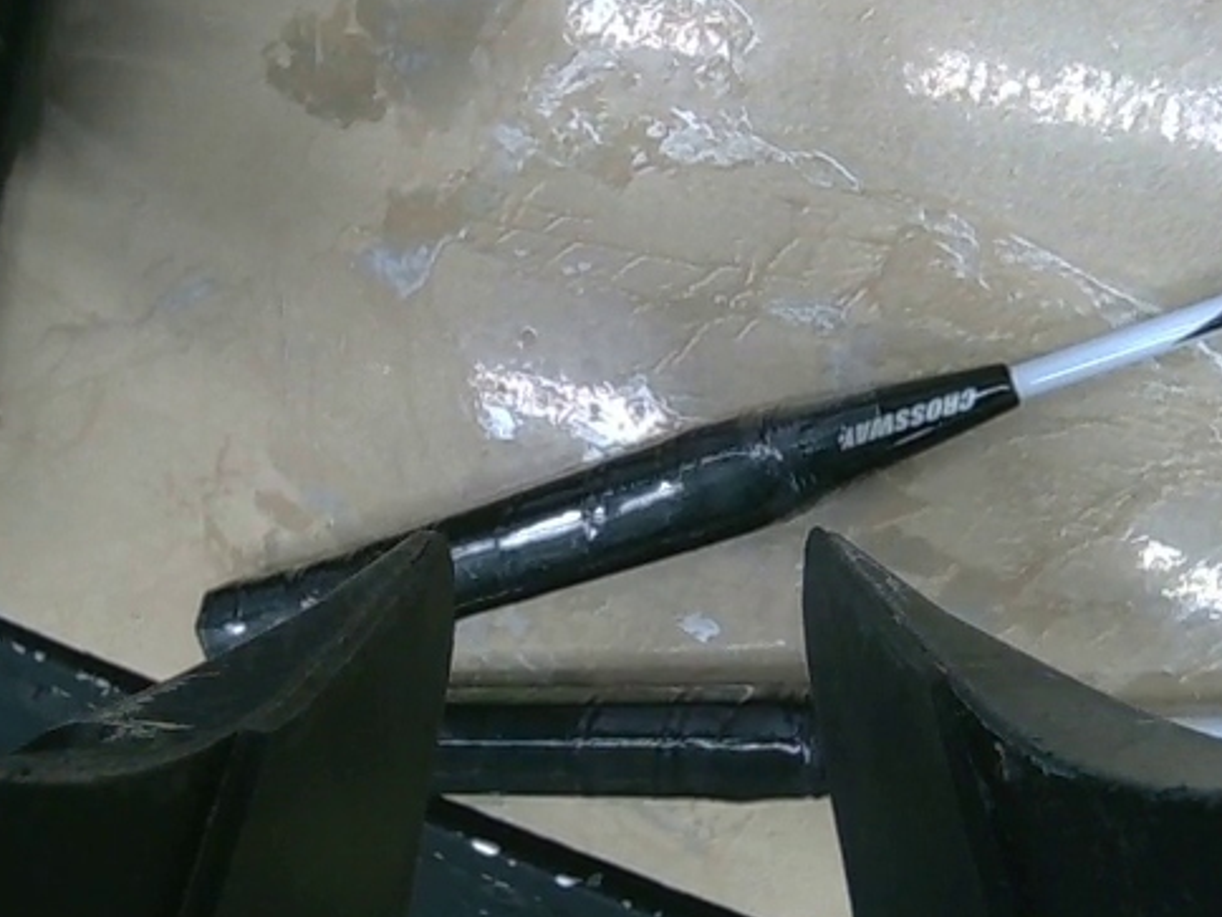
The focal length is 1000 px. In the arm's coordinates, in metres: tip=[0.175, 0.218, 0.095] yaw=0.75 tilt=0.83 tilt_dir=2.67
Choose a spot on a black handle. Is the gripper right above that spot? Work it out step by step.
Black handle: pixel (710, 483)
Going straight down, the gripper lands at: (730, 490)
Error right in the image ≈ -0.004 m
Error up in the image ≈ 0.001 m
Image right, in the arm's axes = (cos(yaw), sin(yaw)) = (cos(0.75), sin(0.75)) = (0.732, 0.682)
Image up, in the arm's axes = (-sin(yaw), cos(yaw)) = (-0.682, 0.732)
Move = error right × image right + error up × image up = -0.004 × (0.732, 0.682) + 0.001 × (-0.682, 0.732) = (-0.004, -0.002) m
Goal = tip + move = (0.175, 0.218) + (-0.004, -0.002) = (0.171, 0.216) m
Distance to move = √((-0.004)² + (-0.002)²) = 0.004 m
Lined up (within 0.02 m)? 0.004 < 0.02, so yes
